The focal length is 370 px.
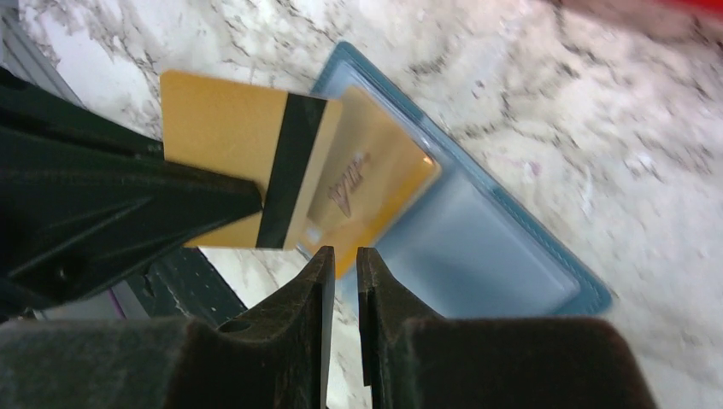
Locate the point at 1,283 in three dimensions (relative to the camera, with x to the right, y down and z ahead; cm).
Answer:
(-11.2, 2.5, 11.5)

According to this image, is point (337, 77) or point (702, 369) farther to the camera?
point (337, 77)

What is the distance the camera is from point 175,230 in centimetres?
13.7

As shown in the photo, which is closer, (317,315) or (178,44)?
(317,315)

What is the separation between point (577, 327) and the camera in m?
0.03

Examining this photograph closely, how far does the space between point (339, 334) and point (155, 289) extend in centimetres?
22.0

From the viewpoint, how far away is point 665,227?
119 millimetres

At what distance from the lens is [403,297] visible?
90 millimetres

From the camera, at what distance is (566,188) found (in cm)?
13.4

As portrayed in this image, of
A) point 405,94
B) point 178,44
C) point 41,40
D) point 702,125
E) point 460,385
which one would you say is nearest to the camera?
point 460,385

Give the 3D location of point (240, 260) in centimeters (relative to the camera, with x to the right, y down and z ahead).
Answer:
(-8.6, 4.0, 26.3)

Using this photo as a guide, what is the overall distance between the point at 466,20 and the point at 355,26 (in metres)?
0.05

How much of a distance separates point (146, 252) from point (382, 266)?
90 millimetres

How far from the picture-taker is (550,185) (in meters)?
0.14

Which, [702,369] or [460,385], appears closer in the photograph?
[460,385]

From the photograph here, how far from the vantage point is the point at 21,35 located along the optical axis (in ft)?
1.43

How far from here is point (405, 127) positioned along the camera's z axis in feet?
0.51

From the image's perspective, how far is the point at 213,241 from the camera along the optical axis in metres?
0.16

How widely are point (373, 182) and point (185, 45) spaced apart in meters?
0.18

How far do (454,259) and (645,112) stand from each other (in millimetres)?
87

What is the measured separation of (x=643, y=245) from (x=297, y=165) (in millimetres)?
123

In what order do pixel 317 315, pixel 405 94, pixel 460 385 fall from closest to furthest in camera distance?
1. pixel 460 385
2. pixel 317 315
3. pixel 405 94

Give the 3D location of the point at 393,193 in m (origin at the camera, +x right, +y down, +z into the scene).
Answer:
(0.014, -0.005, 0.165)
